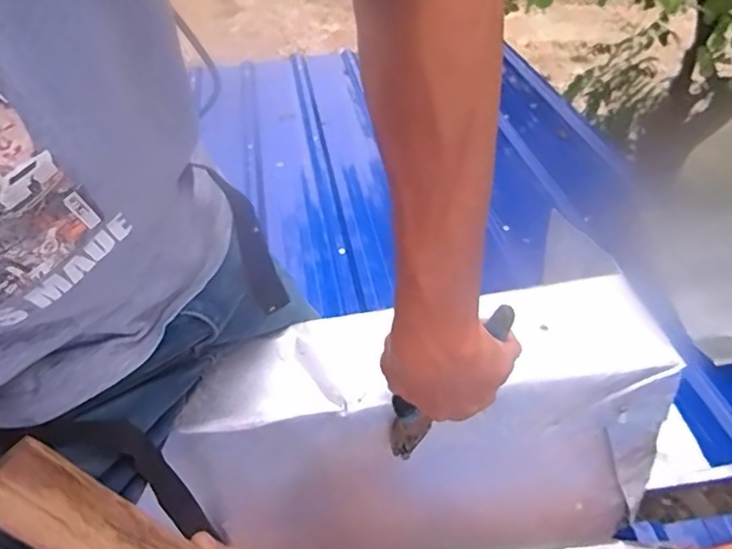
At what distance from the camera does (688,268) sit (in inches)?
65.59

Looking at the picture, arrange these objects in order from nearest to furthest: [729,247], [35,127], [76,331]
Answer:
1. [35,127]
2. [76,331]
3. [729,247]

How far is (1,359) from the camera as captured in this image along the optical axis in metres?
0.316

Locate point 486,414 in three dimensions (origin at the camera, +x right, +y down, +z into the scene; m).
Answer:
(0.109, 0.128, 0.552)

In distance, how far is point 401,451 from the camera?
0.546 m

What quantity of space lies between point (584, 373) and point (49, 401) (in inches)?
17.10

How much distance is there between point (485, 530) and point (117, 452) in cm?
45.6

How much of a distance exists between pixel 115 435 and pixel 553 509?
0.492 meters

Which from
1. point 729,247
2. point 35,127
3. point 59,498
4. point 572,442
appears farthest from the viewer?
point 729,247

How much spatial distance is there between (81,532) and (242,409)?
24.4 centimetres

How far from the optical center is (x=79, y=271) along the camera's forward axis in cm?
26.8

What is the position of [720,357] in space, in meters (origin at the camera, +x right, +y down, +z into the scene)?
(0.804, 0.189, 1.400)

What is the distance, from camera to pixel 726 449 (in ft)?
4.088

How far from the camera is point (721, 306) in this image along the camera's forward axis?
5.053 ft

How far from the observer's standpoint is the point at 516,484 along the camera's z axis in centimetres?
64.1

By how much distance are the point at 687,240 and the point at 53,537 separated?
1.805 metres

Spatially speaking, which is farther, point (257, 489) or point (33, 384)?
point (257, 489)

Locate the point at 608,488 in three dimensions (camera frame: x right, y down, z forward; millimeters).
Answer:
(260, 230, 656)

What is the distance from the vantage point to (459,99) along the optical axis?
0.930 ft

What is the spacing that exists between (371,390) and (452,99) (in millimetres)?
304

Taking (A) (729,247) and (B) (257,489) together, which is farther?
(A) (729,247)

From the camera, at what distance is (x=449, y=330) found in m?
0.354

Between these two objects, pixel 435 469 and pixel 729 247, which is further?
pixel 729 247
